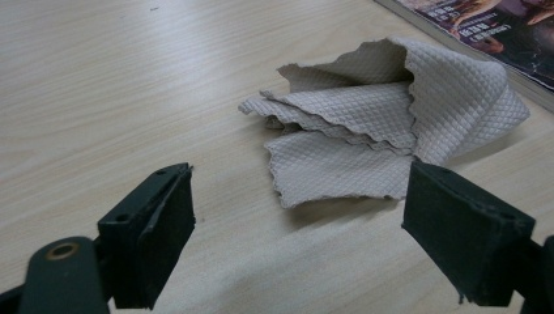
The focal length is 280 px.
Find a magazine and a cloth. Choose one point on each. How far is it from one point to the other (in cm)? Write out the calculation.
Magazine: at (501, 29), depth: about 21.8 cm
Cloth: at (404, 102), depth: about 16.1 cm
Difference across the image: about 12.1 cm
Depth difference = 21.8 - 16.1 = 5.7 cm
Straight-line distance = sqrt(difference across the image^2 + depth difference^2) = sqrt(12.1^2 + 5.7^2) = 13.4 cm
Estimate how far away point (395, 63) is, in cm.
15.8
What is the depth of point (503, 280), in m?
0.064
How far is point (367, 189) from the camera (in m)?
0.150
